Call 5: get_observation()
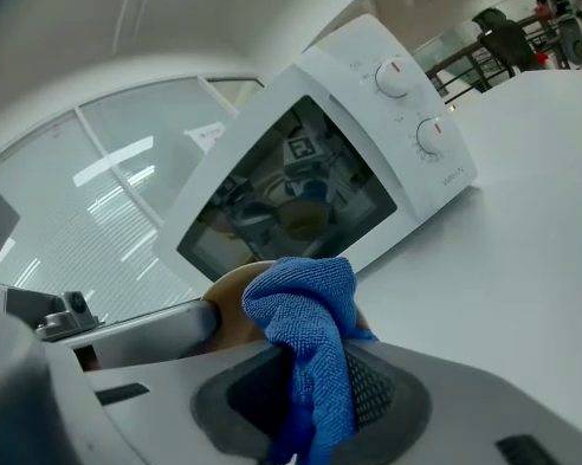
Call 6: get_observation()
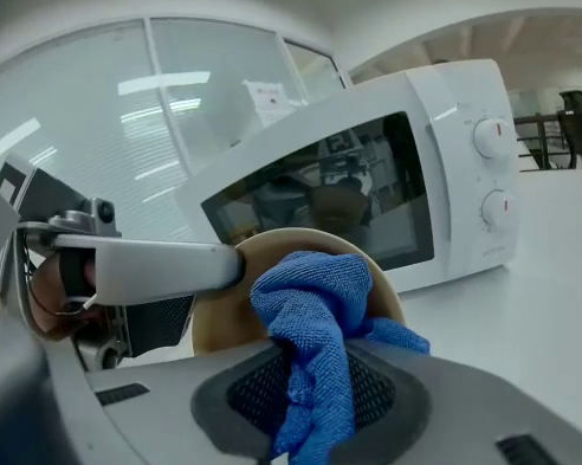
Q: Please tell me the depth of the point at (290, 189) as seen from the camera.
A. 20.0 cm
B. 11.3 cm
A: A
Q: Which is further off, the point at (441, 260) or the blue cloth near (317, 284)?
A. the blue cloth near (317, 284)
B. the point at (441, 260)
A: B
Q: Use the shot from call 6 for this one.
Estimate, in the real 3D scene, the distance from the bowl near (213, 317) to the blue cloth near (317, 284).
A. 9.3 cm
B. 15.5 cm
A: A
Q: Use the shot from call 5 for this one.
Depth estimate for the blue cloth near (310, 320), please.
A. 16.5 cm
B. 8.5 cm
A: B
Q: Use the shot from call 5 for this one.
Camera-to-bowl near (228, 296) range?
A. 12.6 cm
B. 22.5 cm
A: A
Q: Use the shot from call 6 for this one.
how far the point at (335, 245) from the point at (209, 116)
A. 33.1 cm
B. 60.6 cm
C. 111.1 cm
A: C
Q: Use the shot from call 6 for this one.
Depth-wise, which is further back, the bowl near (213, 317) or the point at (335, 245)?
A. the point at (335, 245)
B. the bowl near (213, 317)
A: B
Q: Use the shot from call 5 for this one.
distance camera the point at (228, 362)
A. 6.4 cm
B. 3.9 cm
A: A
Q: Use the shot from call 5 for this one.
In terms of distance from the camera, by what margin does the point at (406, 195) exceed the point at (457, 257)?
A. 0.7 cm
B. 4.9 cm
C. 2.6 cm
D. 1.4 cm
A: B
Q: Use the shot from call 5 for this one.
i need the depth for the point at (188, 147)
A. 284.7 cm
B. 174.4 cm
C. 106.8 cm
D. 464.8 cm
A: C
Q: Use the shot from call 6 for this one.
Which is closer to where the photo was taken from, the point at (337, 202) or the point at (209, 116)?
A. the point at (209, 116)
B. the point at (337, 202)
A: B
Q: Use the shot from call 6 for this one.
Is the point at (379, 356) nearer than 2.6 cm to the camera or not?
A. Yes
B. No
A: B
